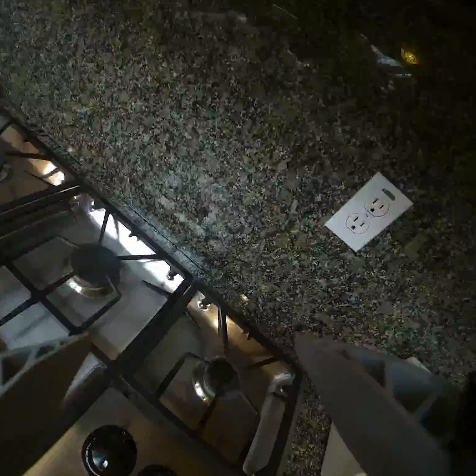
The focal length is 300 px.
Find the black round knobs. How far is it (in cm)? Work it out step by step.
Location: (107, 454)
Edges: (84, 467), (135, 442)
Size in the image = sqrt((135 - 84)^2 + (467 - 442)^2) = 57 px
True size: about 6.6 cm
Depth = focal length * true size / size in the image = 300 * 6.6 / 57 = 34.7 cm
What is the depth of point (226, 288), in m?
0.64
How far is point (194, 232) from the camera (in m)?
0.61
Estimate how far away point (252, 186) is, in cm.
50.9
